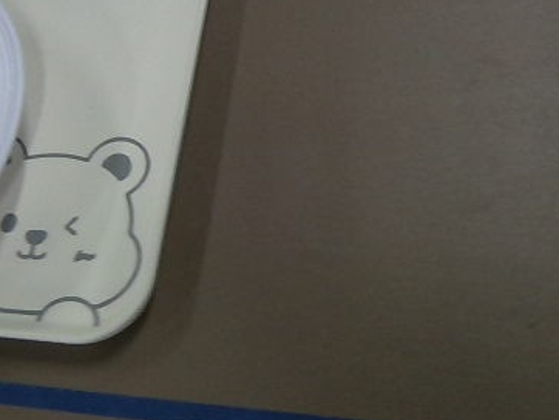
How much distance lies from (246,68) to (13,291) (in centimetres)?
16.7

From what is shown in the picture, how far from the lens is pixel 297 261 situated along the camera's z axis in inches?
13.38

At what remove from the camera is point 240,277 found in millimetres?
342

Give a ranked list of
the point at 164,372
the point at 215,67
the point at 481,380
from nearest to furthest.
the point at 481,380 < the point at 164,372 < the point at 215,67

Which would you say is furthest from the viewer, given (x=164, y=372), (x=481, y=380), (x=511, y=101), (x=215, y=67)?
(x=215, y=67)

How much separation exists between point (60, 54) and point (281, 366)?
221 millimetres

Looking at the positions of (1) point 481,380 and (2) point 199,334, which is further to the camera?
(2) point 199,334

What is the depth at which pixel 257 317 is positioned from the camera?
0.333 meters

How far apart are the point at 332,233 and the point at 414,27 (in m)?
0.123

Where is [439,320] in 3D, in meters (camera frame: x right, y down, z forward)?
(0.071, 0.049, 0.319)

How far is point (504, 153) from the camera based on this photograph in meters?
0.343

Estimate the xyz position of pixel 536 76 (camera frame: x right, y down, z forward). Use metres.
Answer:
(0.128, -0.067, 0.355)

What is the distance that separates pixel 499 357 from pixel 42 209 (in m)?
0.236

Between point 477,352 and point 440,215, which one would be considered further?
point 440,215

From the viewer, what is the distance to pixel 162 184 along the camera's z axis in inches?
14.39

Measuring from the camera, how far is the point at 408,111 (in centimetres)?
36.0

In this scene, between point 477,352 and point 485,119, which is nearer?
point 477,352

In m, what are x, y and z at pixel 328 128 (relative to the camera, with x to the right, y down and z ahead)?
(0.025, -0.041, 0.363)

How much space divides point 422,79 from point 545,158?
73 mm

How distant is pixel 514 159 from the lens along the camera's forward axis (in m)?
0.341

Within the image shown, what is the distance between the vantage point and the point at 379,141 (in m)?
0.356

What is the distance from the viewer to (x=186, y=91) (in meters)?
0.372
